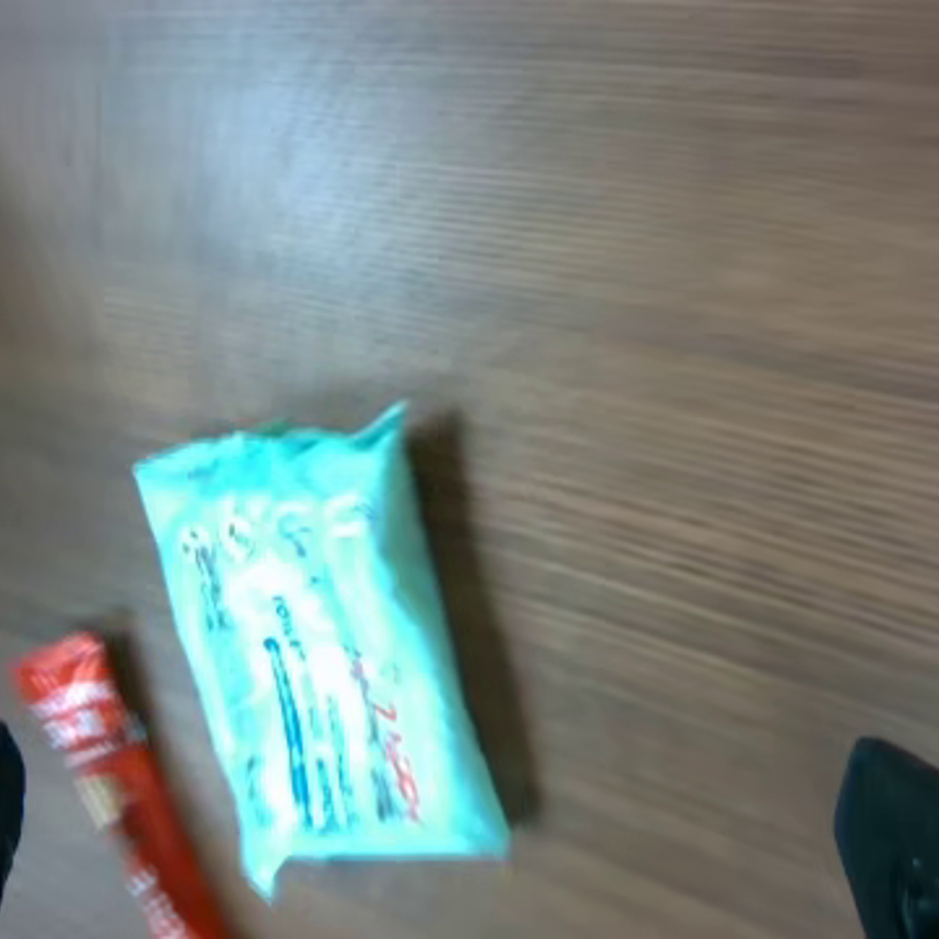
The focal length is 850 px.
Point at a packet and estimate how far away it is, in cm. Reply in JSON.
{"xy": [285, 520], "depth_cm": 20.7}
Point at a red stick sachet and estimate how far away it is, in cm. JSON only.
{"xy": [63, 676], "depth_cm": 26.3}
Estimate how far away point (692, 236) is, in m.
0.190
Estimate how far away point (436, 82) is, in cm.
20.6
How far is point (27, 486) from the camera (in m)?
0.275
